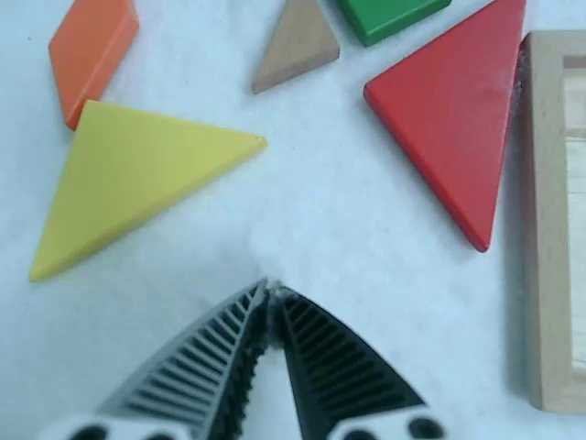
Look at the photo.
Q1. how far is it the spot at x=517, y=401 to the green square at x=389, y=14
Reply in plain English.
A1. I get 12.5 cm.

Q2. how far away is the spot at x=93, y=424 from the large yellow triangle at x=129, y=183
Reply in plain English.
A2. About 8.2 cm apart.

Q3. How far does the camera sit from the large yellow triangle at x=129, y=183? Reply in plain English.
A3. The large yellow triangle at x=129, y=183 sits about 13.6 cm away.

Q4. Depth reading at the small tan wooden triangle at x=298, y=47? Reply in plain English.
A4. It's roughly 13.7 cm from the lens.

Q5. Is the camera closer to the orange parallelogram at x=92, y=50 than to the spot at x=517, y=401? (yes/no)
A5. no

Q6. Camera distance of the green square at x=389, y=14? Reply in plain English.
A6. Depth: 13.3 cm.

